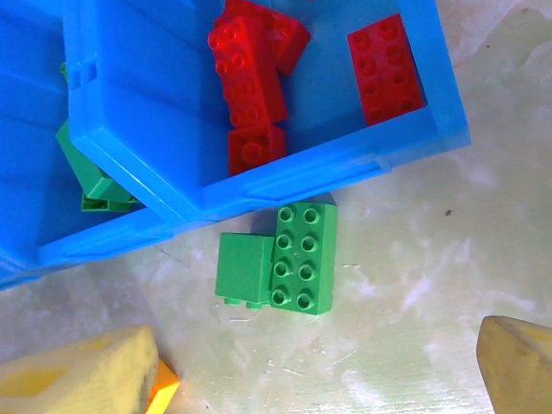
[request] Moving the green lego seen at (97, 183) only sideways to close the gap with the red lego seen at (381, 57), does it go right or left?
[reply] Right
[request] Suppose the green lego seen at (97, 183) gets carried past the red lego seen at (381, 57) to its far side. Would it go right or left across the image?
[reply] Right
